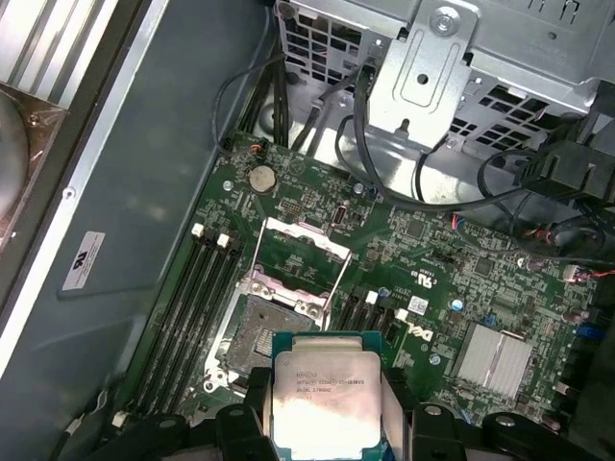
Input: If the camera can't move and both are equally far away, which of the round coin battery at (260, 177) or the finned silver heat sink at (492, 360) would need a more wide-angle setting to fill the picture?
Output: The finned silver heat sink
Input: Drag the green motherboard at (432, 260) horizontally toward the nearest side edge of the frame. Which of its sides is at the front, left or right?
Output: Right
